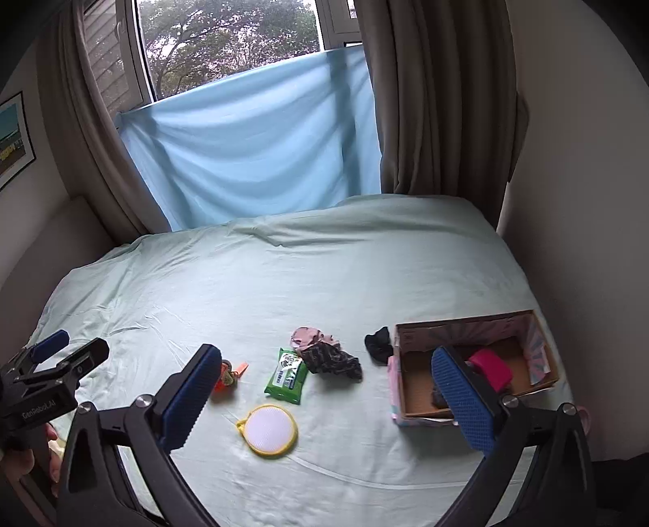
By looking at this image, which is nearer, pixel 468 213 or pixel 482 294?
pixel 482 294

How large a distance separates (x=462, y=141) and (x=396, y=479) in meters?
1.040

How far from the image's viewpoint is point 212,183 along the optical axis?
3.439 feet

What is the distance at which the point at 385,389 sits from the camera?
1.385 ft

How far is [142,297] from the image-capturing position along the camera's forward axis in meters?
0.709

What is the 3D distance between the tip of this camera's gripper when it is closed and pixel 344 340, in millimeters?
404

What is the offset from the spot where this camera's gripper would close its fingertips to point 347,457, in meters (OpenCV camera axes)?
(0.036, 0.277, 0.212)

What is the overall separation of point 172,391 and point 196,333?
0.590 metres

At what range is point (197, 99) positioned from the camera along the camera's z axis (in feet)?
2.523

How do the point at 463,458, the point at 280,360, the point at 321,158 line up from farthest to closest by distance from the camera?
the point at 321,158, the point at 280,360, the point at 463,458

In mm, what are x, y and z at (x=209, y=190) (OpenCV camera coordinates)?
(-563, -407, 1076)

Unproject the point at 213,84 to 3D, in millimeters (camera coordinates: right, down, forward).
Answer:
(-463, -788, 733)

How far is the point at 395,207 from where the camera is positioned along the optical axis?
2.513ft

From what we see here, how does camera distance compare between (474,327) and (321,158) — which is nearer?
(474,327)

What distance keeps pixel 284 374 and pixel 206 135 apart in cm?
102.1

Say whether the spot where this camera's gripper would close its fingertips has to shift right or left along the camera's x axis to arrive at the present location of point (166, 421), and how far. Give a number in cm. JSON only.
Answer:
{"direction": "left", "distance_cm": 5.3}

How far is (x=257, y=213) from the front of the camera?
116.2 cm

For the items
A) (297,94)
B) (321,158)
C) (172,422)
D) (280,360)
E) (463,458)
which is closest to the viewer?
(172,422)

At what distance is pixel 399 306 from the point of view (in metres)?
0.552

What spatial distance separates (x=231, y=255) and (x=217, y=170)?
507 millimetres

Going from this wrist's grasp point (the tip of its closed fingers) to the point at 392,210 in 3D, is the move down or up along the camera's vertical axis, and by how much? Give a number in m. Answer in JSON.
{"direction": "up", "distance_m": 0.242}

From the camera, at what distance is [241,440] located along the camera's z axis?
0.377 meters

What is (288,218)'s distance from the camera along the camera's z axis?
2.670ft

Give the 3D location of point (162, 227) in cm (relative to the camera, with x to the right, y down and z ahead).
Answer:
(-85.9, -24.5, 109.6)

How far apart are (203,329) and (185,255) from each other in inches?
15.62

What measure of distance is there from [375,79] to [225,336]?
88.1cm
